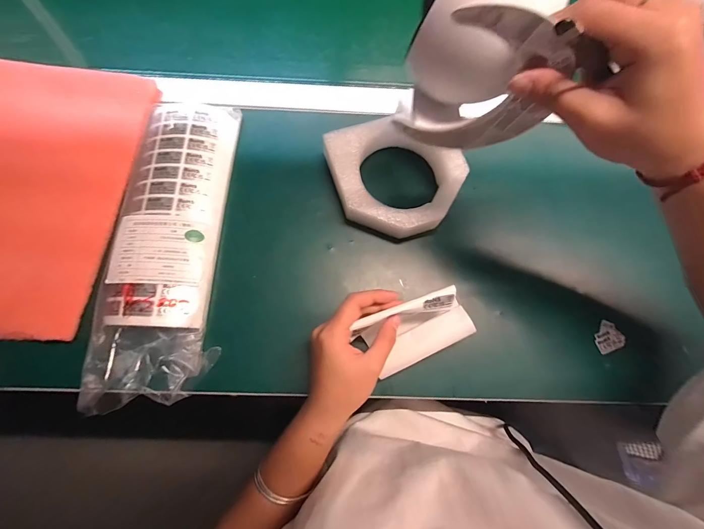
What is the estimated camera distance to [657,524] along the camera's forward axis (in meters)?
0.19

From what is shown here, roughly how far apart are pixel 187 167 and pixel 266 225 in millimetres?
124

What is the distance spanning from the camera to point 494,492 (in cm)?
24.4

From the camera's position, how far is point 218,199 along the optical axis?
36.7cm

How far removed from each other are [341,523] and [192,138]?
0.41m

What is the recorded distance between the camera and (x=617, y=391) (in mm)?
340

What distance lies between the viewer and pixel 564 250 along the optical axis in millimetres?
412

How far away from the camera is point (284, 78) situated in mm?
428

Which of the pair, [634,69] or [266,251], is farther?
[266,251]

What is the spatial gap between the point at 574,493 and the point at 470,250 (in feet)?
0.91

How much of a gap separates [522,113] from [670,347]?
0.34m

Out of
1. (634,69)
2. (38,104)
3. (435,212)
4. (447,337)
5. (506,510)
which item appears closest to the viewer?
(634,69)

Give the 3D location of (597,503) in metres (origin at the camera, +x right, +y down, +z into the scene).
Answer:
(0.169, 0.165, 0.219)

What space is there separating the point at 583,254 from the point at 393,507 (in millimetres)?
360

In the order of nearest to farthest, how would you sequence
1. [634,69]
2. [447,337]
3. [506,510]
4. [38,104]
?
[634,69], [506,510], [447,337], [38,104]

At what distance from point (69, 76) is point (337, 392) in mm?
496

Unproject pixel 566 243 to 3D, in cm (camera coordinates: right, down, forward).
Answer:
(27.4, -2.7, 40.6)

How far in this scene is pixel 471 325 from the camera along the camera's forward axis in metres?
0.31

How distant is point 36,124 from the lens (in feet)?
1.26

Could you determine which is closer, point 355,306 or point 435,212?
point 355,306

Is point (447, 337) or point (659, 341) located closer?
point (447, 337)

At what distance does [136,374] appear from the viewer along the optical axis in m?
0.30

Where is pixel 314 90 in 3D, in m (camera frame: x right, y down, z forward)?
(-0.051, -0.234, 0.428)
